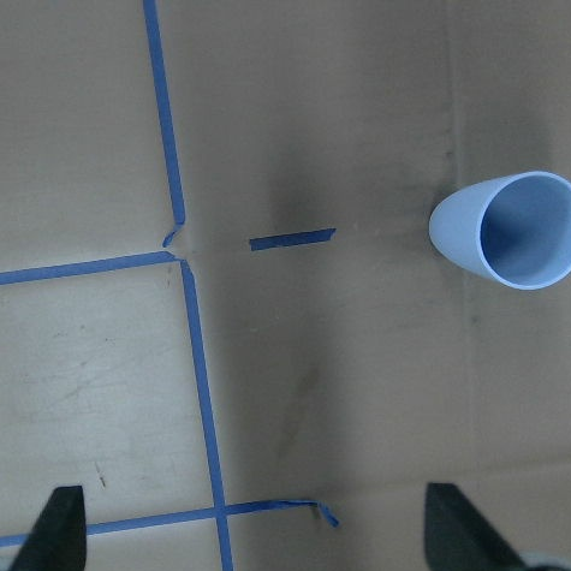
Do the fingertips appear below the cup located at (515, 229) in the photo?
yes

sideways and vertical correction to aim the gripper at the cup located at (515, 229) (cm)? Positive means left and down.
[-22.8, -7.6]

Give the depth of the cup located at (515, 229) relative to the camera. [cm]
44.5

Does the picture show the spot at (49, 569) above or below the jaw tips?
below

